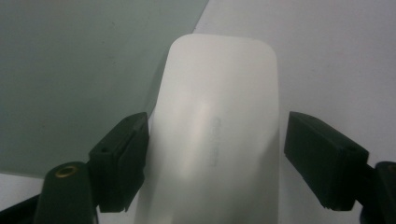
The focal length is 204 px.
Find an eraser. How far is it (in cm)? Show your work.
Location: (215, 117)
Endpoints: (149, 128), (278, 128)
Span in the image = 278 - 149 = 129 px
True span: about 5.5 cm
Distance from the camera = focal length * true span / span in the image = 204 * 5.5 / 129 = 8.7 cm
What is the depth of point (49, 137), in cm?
8.3
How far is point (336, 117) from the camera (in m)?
0.13
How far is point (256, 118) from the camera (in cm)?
8.8
